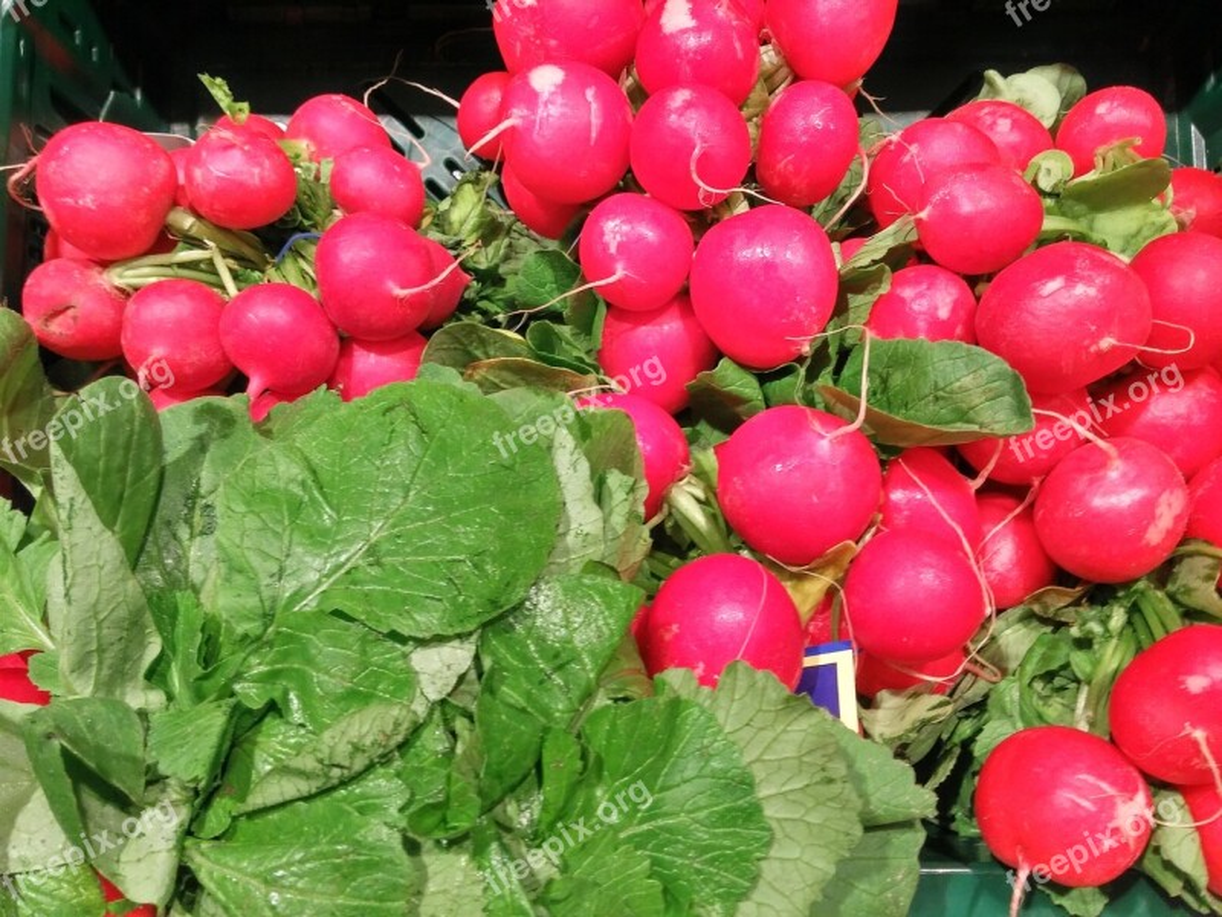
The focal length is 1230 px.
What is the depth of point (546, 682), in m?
0.222
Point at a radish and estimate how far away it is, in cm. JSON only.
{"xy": [1065, 317], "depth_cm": 25.8}
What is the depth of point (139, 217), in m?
0.286
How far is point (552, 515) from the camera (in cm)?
22.8
